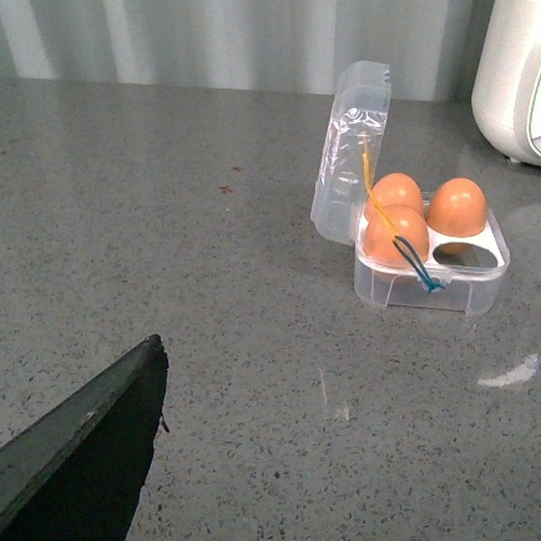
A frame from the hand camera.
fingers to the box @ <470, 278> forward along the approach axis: 17.5 centimetres
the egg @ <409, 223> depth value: 30.7 centimetres
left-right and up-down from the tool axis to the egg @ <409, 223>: 4.4 centimetres to the right, 7.1 centimetres down
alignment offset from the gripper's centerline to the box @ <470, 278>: 8.0 centimetres to the right, 9.7 centimetres down
